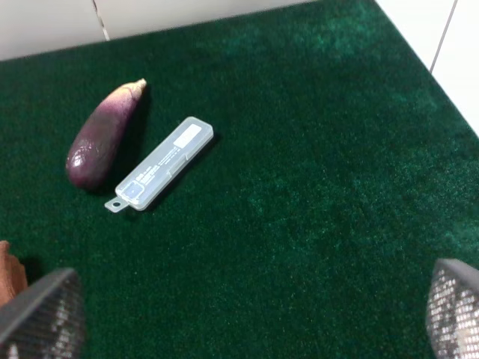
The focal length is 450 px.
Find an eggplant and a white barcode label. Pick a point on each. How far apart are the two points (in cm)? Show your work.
Eggplant: at (93, 149), depth ≈ 46.2 cm
White barcode label: at (193, 130), depth ≈ 50.1 cm
Difference across the image ≈ 10.0 cm
Depth difference = 50.1 − 46.2 = 3.9 cm
Total distance = √(difference across the image² + depth difference²) = √(10.0² + 3.9²) = 10.7 cm
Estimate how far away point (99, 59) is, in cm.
61.6
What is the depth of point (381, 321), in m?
0.379
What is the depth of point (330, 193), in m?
0.458
